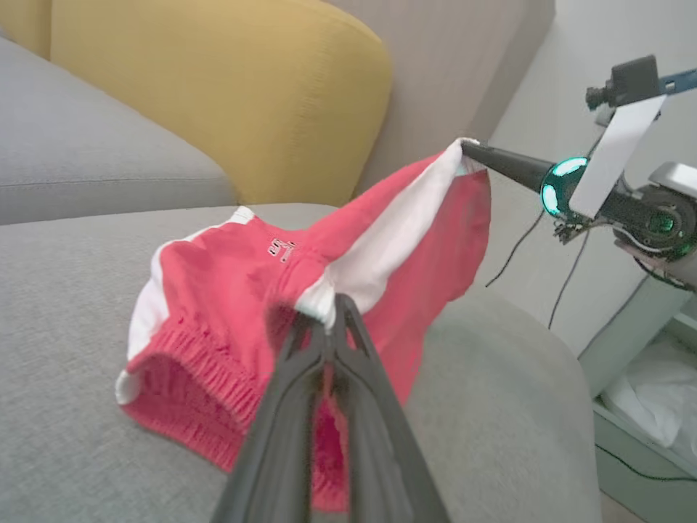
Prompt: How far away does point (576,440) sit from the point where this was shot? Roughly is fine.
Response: The picture puts point (576,440) at a depth of 31 cm.

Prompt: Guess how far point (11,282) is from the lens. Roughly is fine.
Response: In this image, the depth of point (11,282) is roughly 21 cm.

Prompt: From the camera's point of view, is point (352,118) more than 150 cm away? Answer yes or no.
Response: No

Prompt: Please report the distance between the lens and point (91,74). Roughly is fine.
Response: The camera's distance to point (91,74) comes out to 89 cm.

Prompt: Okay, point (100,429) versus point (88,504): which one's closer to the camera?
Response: Looking at point (100,429) and point (88,504), what sits nearer the lens is point (88,504).

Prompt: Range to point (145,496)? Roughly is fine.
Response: Along the camera's viewing axis, point (145,496) is 13 cm out.

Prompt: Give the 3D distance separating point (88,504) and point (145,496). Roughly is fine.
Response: distance from point (88,504) to point (145,496) is roughly 2 cm

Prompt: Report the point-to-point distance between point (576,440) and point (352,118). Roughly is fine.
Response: Going straight from point (576,440) to point (352,118) covers 71 cm.

